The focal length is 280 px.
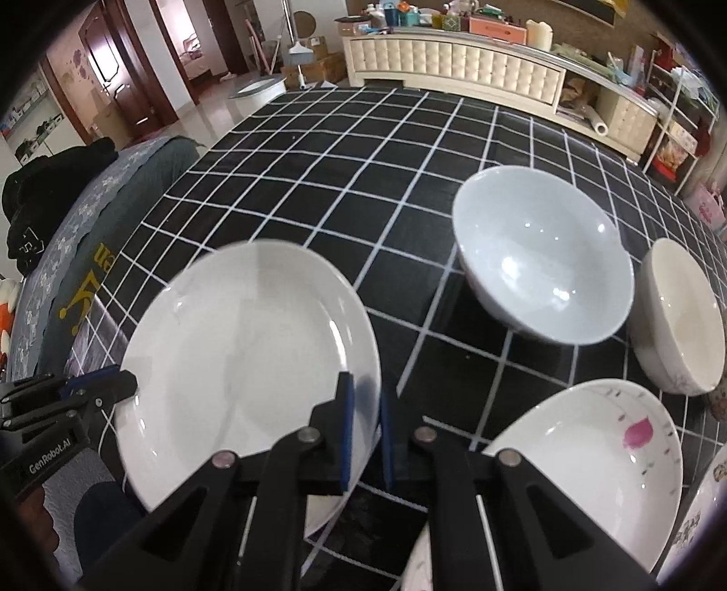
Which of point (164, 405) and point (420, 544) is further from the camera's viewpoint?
point (164, 405)

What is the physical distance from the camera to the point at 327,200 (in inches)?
8.59

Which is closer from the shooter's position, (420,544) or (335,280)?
(420,544)

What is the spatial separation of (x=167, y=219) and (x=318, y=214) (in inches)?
7.66

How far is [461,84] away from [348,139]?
4.338ft

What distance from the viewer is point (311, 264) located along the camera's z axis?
0.497ft

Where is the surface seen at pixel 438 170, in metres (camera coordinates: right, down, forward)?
(0.066, -0.124, 0.222)

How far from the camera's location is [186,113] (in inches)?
70.13

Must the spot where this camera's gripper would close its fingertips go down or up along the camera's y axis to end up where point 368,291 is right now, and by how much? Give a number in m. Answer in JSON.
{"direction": "up", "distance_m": 0.048}

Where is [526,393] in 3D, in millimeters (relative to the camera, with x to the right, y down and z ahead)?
(93, 49, 135)

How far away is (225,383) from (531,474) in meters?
0.161

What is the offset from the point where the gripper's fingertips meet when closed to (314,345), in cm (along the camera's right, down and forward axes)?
(-2.7, -1.7, 1.3)

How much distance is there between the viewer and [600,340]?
9.0cm

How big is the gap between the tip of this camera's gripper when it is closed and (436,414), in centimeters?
4.3

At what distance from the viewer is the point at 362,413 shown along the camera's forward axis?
11.7 centimetres

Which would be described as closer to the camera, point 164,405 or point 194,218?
point 164,405

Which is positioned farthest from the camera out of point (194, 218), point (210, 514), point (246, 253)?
point (194, 218)

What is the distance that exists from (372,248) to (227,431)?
0.499ft

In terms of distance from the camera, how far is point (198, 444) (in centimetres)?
13.4

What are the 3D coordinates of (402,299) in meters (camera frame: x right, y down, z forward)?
(0.023, -0.006, 0.170)

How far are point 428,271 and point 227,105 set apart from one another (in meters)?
2.379

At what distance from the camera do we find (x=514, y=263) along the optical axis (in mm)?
153

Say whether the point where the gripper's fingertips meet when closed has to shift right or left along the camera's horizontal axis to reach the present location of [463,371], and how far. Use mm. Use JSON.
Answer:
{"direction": "right", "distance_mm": 54}

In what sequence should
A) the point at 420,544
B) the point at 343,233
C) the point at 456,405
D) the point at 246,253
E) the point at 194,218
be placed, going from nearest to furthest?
the point at 420,544 < the point at 456,405 < the point at 246,253 < the point at 343,233 < the point at 194,218

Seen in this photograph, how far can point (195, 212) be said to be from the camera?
0.242 metres

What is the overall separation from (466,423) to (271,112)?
45.8 cm

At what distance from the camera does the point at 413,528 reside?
11.1 cm
